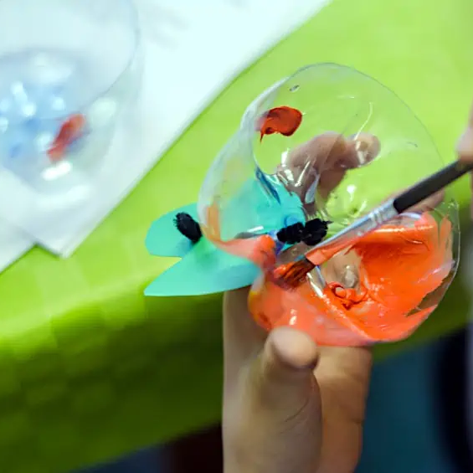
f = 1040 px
Q: How long do you think the metal ferrule at (352, 233) is? In inches, please.
A: ~1.5 inches
Q: Could you tell me the width of the metal ferrule at (352, 233)? In inches, please.
A: ~0.3 inches
Q: Find the distance between the black brush handle at (444, 177) and the plastic bottle craft at (311, 202). In inches, please.
A: ~3.2 inches
